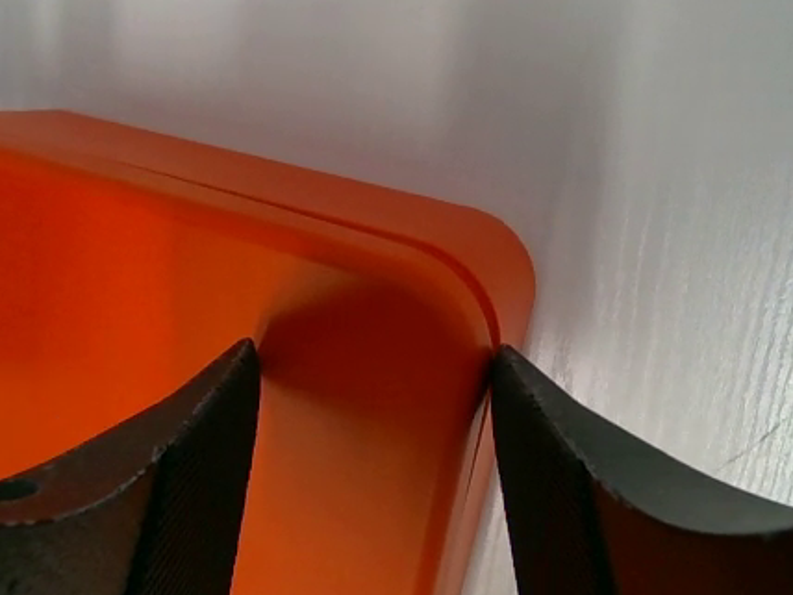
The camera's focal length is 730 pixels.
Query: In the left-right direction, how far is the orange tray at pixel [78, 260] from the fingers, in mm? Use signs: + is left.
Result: 66
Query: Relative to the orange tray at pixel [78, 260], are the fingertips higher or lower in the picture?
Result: lower
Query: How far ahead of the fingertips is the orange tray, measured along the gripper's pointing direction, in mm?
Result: 22
